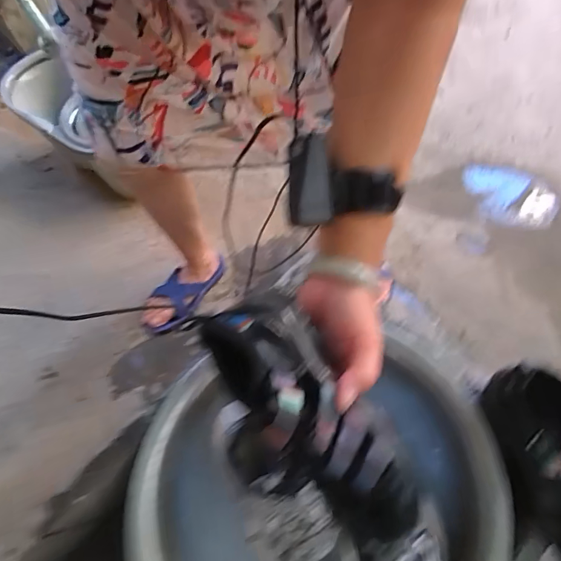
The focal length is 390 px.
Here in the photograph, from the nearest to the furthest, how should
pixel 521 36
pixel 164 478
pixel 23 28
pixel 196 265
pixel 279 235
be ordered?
pixel 164 478 → pixel 196 265 → pixel 279 235 → pixel 23 28 → pixel 521 36

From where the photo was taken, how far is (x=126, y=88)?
1.815ft

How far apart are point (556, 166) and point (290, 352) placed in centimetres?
144.6

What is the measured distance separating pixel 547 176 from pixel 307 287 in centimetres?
131.6

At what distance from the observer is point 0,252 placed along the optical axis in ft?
4.163

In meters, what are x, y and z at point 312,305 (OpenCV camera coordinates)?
(0.029, 0.022, 0.343)

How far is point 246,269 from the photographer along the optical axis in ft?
3.630

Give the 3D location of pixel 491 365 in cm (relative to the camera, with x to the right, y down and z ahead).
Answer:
(52.3, 21.0, 92.2)

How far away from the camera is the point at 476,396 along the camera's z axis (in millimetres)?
451

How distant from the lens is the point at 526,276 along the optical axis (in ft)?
3.521

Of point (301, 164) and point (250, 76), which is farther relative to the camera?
point (250, 76)

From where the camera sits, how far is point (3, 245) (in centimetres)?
127.8

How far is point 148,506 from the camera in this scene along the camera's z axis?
1.417ft

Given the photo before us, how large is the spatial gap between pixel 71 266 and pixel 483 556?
4.247 feet

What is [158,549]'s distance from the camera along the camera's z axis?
41.7cm

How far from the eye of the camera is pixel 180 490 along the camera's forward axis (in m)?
0.449

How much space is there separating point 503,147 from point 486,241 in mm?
420

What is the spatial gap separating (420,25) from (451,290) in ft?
3.083

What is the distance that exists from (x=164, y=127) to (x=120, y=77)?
82 mm

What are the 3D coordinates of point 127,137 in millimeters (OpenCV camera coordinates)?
(-214, -201, 585)

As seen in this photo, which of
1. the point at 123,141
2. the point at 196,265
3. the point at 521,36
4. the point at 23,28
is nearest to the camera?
the point at 123,141

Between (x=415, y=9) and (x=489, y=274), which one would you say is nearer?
(x=415, y=9)
